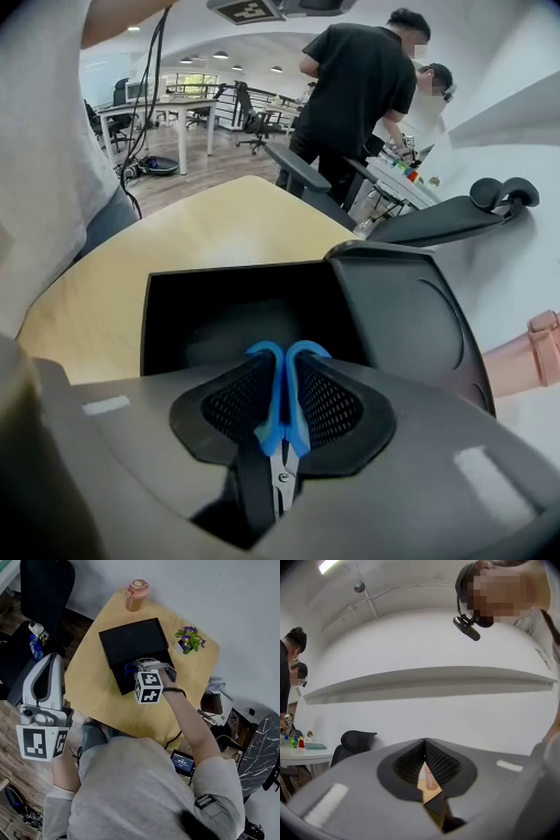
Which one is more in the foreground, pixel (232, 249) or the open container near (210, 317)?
The closer one is the open container near (210, 317).
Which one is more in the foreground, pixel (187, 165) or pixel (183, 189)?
The closer one is pixel (183, 189).
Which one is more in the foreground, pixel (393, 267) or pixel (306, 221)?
The closer one is pixel (393, 267).
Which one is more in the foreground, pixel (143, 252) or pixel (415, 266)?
The closer one is pixel (415, 266).
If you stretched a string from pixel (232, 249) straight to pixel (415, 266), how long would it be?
Straight line: 19.3 cm.
